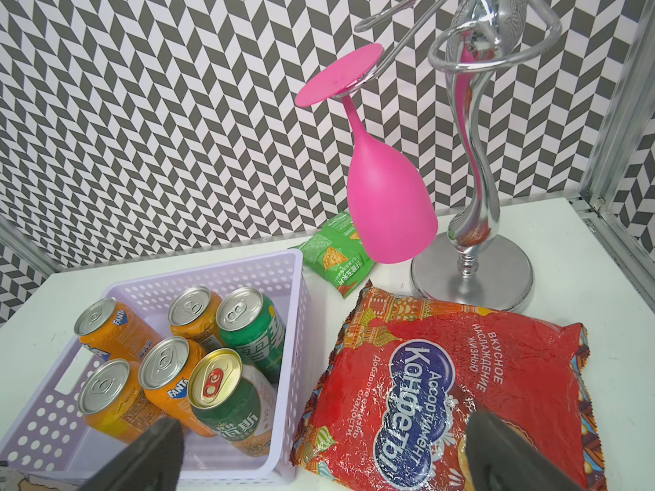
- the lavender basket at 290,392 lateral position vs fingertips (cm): left by 1.8
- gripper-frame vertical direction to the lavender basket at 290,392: down
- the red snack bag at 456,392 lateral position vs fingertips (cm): right by 13.3
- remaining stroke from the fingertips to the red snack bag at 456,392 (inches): 5.0
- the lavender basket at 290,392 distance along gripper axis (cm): 14.7
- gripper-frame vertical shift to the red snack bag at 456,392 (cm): down by 13.4
